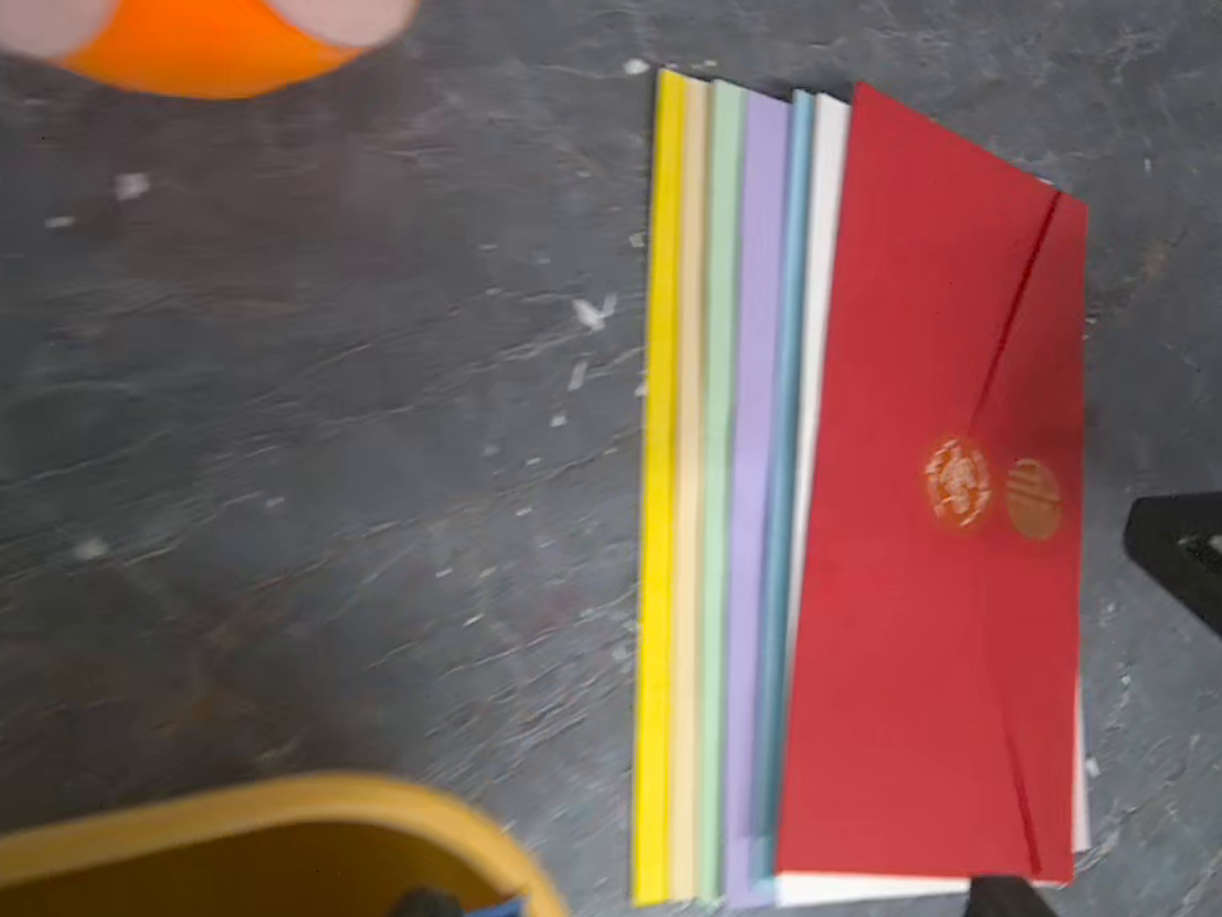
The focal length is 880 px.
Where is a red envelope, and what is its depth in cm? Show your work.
Position in the image: (932, 782)
Opposite edges: (922, 875), (990, 154)
Span in pixels = sqrt((990 - 922)**2 + (875 - 154)**2) = 724 px
True span ~ 22.9 cm
Depth = focal length * true span / span in pixels = 880 * 22.9 / 724 = 27.8 cm
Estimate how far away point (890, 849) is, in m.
0.260
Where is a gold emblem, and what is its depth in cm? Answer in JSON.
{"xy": [958, 469], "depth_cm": 29.4}
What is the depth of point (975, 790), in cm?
27.7
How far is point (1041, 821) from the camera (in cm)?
28.6
